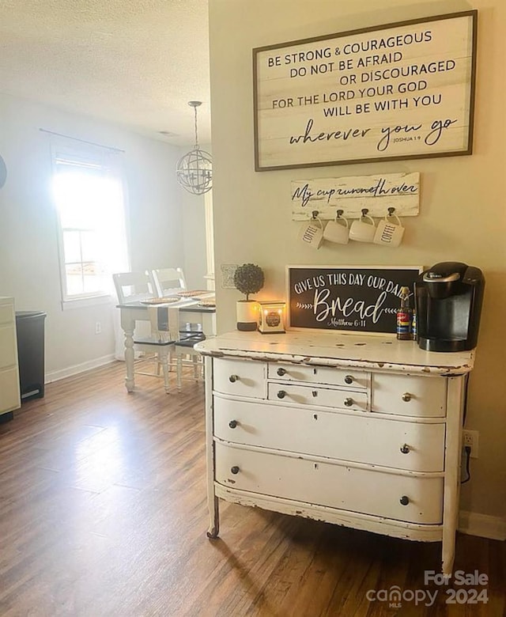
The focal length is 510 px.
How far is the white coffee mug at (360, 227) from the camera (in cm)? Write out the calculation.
Opposite edges: (366, 215), (366, 243)
Physical span ≈ 11.6 cm
Apparent span = 243 - 215 = 28 px
Distance = focal length * physical span / apparent span = 510 * 11.6 / 28 = 211.3 cm
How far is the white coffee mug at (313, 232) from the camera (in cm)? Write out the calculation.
Opposite edges: (313, 219), (313, 248)
Physical span ≈ 12.8 cm
Apparent span = 248 - 219 = 29 px
Distance = focal length * physical span / apparent span = 510 * 12.8 / 29 = 225.1 cm
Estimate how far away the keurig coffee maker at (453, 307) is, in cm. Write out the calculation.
Opposite edges: (451, 261), (451, 352)
Physical span ≈ 33.2 cm
Apparent span = 352 - 261 = 91 px
Distance = focal length * physical span / apparent span = 510 * 33.2 / 91 = 186.1 cm
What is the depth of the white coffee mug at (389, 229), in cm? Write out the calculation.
Opposite edges: (392, 215), (392, 247)
Physical span ≈ 13.1 cm
Apparent span = 247 - 215 = 32 px
Distance = focal length * physical span / apparent span = 510 * 13.1 / 32 = 208.8 cm
